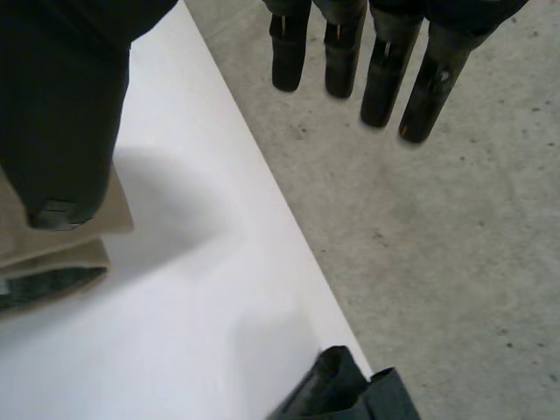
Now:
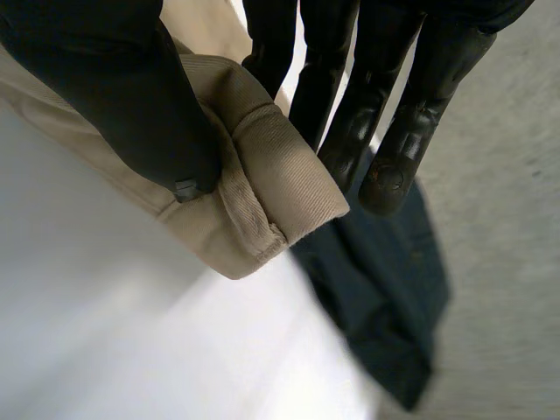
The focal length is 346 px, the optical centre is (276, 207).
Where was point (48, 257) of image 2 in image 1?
out of view
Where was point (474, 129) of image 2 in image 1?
[440, 294]
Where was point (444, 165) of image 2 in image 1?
[412, 332]
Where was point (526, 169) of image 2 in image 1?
[498, 339]
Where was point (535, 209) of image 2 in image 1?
[513, 384]
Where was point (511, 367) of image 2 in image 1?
out of view
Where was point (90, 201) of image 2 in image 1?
out of view
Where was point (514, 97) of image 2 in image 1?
[477, 264]
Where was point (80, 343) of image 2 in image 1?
out of view
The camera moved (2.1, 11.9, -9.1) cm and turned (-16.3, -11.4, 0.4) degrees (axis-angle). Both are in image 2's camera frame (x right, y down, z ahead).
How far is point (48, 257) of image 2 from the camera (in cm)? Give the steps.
Same point in image 1: out of view, so can't triangulate
Depth by eye: about 15.2 cm
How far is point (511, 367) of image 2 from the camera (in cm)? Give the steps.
Same point in image 1: out of view, so can't triangulate
Depth by eye: about 72.5 cm
